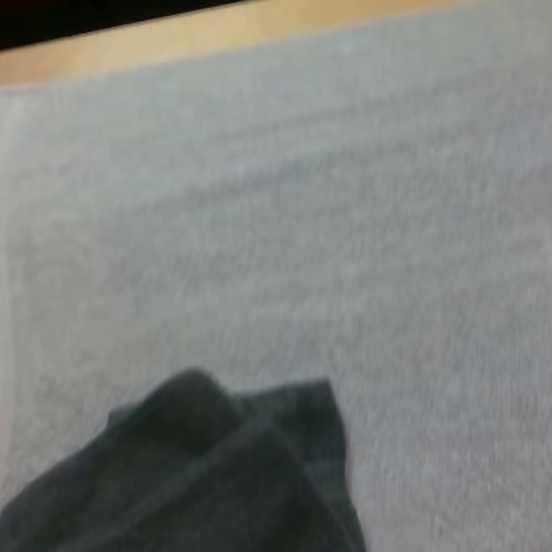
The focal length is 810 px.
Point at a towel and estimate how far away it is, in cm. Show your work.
Location: (212, 487)
Opposite edges: (20, 492), (346, 492)
Size in pixels = 346 - 20 = 326 px
True size ≈ 15.6 cm
Distance = focal length · true size / size in pixels = 810 · 15.6 / 326 = 38.8 cm
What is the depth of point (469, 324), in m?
0.453
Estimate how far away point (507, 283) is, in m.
0.466
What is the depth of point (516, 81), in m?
0.551
